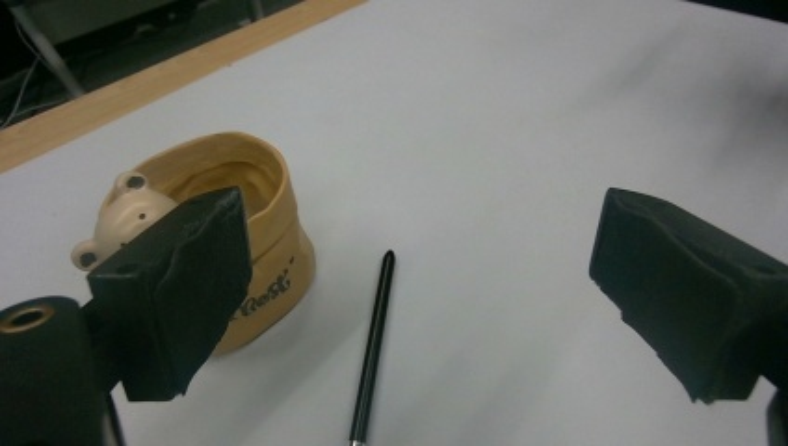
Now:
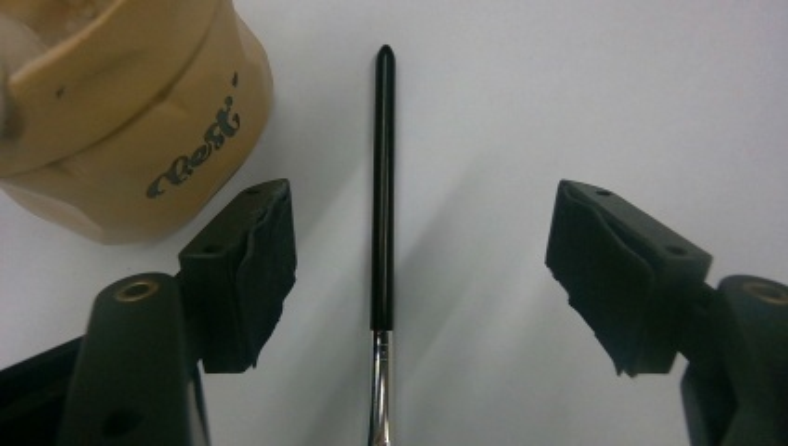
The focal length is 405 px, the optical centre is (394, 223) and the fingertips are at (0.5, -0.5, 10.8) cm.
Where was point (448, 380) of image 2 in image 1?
out of view
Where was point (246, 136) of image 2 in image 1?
[291, 295]
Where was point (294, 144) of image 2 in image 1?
[322, 306]
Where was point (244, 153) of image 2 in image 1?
[288, 306]
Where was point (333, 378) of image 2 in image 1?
out of view
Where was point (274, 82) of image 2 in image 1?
[316, 268]
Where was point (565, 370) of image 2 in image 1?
out of view
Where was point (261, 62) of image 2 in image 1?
[309, 254]
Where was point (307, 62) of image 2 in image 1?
[339, 258]
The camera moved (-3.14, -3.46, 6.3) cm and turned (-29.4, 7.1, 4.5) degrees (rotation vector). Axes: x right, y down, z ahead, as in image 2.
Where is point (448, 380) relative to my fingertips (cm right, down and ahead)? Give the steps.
In image 1: out of view, so can't triangulate
Depth: about 13.3 cm
Right of the camera = (x - centre x) * depth / focal length = (448 - 394) * 13.3 / 405 = 1.8 cm
Down from the camera = (y - centre y) * depth / focal length = (380 - 223) * 13.3 / 405 = 5.2 cm
From the fingertips = (right, down, depth) - fingertips = (1.8, 5.2, 13.3) - (0.5, -0.5, 10.8) = (1.3, 5.7, 2.5) cm
Between the fingers? no
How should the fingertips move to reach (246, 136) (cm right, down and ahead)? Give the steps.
In image 1: (291, 295)
Lens distortion: small
With the camera's turn undone = (291, 295) rotated by (29.4, -7.1, -4.5) degrees = (227, 91)
Disparity in y = 91 - 136 = -45 px
Pixels from centre = 91 - 223 = -132 px
Depth = (focal length * move down - pixels from centre * move ahead) / disparity = (405 * (-3.46) - (-132) * 6.3) / (-45) = (-1401.3 - (-831.6)) / (-45) = -569.7 / (-45) = 12.7 cm
Right of the camera = (x - centre x) * depth / focal length = (246 - 394) * 12.7 / 405 = -4.6 cm
Down from the camera = (y - centre y) * depth / focal length = (136 - 223) * 12.7 / 405 = -2.7 cm
From the fingertips = (right, down, depth) - fingertips = (-4.6, -2.7, 12.7) - (0.5, -0.5, 10.8) = (-5.1, -2.2, 1.9) cm
Between the fingers? no
